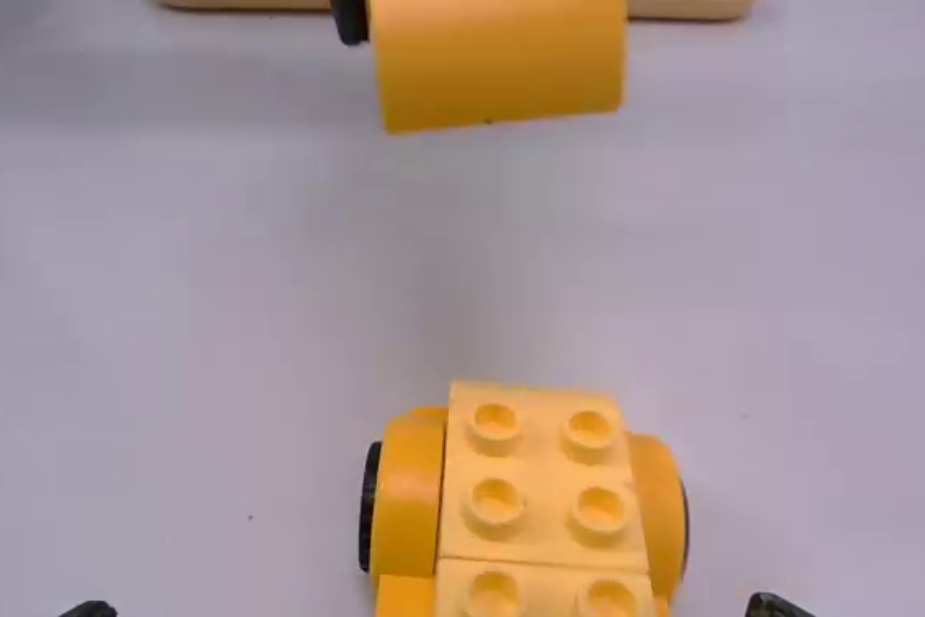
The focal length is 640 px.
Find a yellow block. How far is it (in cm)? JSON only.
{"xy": [457, 61], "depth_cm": 8.1}
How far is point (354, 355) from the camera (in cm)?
18.1
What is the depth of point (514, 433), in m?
0.108
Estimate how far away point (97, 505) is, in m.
0.145
